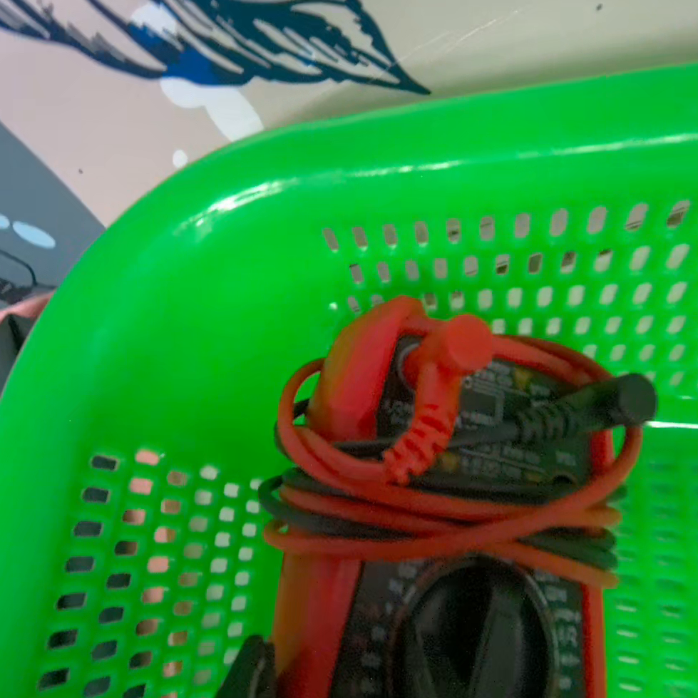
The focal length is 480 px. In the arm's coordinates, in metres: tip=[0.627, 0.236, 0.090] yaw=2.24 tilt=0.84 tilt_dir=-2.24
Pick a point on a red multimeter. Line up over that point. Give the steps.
Red multimeter: pixel (309, 629)
Where the gripper would land: (337, 658)
Offset right in the image: about 0.000 m
Offset up in the image: about 0.008 m
Image right, in the arm's axes = (cos(yaw), sin(yaw)) = (cos(2.24), sin(2.24)) = (-0.620, 0.784)
Image up, in the arm's axes = (-sin(yaw), cos(yaw)) = (-0.784, -0.620)
Move = offset right * image right + offset up * image up = 0.000 * (-0.620, 0.784) + 0.008 * (-0.784, -0.620) = (-0.006, -0.005) m
Target = tip + move = (0.627, 0.236) + (-0.006, -0.005) = (0.621, 0.231) m
Length of the move = sqrt((-0.006)^2 + (-0.005)^2) = 0.008 m
Lined up before moving (within 0.02 m)? 0.008 < 0.02, so yes
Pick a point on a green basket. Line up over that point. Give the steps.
Green basket: pixel (165, 257)
Where the gripper would land: (337, 658)
Offset right in the image: about -0.035 m
Offset up in the image: about 0.079 m
Image right, in the arm's axes = (cos(yaw), sin(yaw)) = (cos(2.24), sin(2.24)) = (-0.620, 0.784)
Image up, in the arm's axes = (-sin(yaw), cos(yaw)) = (-0.784, -0.620)
Move = offset right * image right + offset up * image up = -0.035 * (-0.620, 0.784) + 0.079 * (-0.784, -0.620) = (-0.040, -0.076) m
Target = tip + move = (0.627, 0.236) + (-0.040, -0.076) = (0.587, 0.160) m
Length of the move = sqrt((-0.040)^2 + (-0.076)^2) = 0.086 m
Lined up before moving (within 0.02 m)? 0.086 >= 0.02, so no
